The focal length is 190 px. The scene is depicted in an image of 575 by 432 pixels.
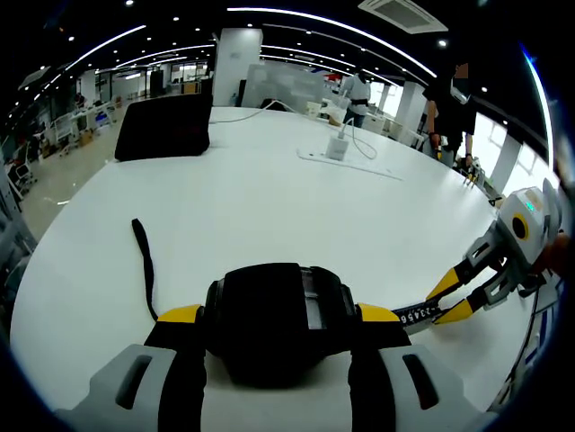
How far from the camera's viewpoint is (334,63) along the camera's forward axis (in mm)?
4557

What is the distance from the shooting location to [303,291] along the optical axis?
0.265 feet

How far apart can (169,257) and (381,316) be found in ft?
0.641

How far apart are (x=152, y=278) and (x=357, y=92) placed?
9.788 ft

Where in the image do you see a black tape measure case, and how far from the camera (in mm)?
(274, 319), 71 mm

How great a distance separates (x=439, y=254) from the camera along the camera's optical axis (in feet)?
0.804

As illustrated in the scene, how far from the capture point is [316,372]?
0.378 ft

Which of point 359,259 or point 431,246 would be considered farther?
point 431,246

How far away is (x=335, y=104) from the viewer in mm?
756

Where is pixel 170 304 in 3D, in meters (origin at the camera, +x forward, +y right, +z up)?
(0.136, -0.101, -0.076)

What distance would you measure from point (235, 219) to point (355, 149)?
502 mm

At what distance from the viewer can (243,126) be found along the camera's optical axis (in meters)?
0.562

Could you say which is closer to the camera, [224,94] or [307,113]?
[307,113]

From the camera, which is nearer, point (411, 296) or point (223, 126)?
point (411, 296)

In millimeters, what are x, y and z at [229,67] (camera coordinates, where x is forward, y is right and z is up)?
(3701, -1417, 4004)

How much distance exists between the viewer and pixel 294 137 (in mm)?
538

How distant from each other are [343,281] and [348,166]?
0.327 m

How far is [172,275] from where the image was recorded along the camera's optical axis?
159 mm
